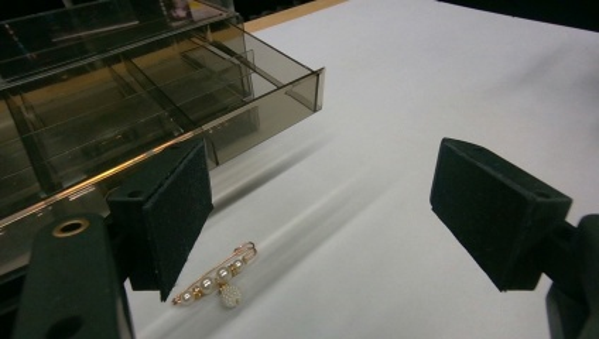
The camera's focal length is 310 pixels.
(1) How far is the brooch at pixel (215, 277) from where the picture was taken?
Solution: 18.8 centimetres
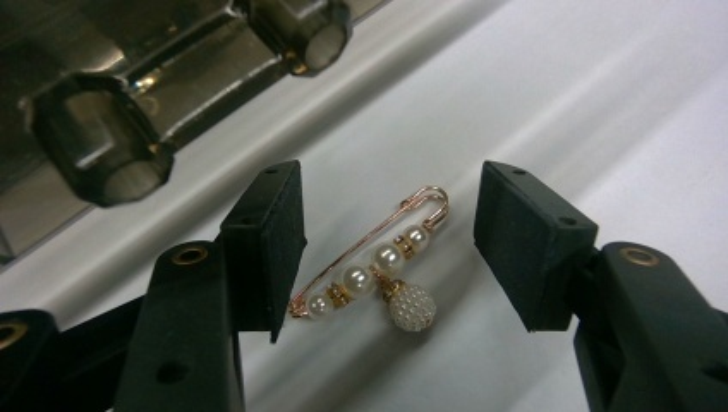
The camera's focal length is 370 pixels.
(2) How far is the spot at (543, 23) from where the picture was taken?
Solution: 14.1 centimetres
